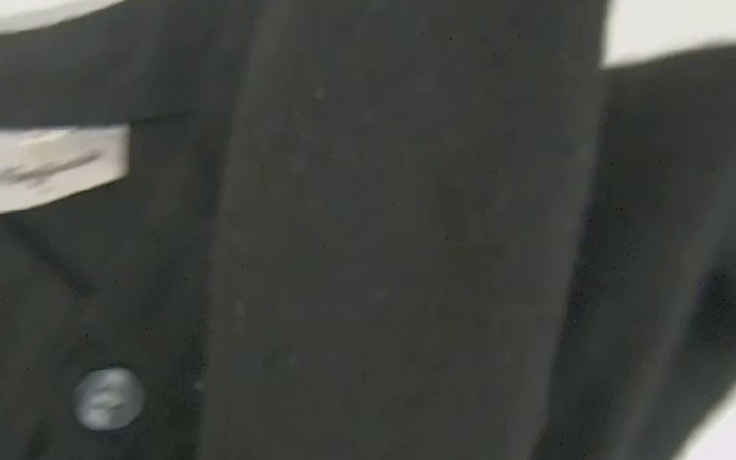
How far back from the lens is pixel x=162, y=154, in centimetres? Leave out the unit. 16.4
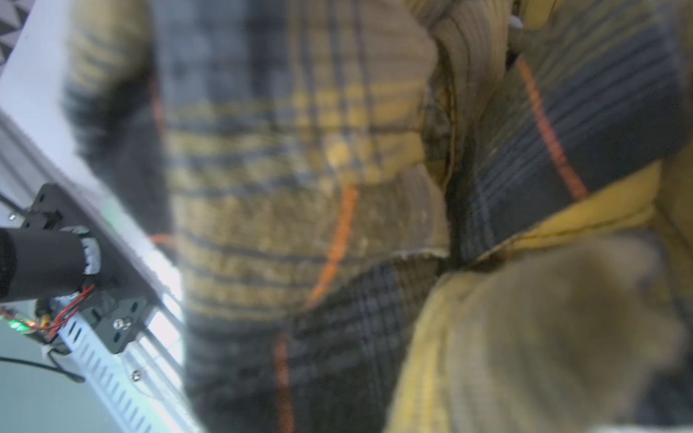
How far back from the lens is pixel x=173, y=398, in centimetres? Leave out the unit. 26.2
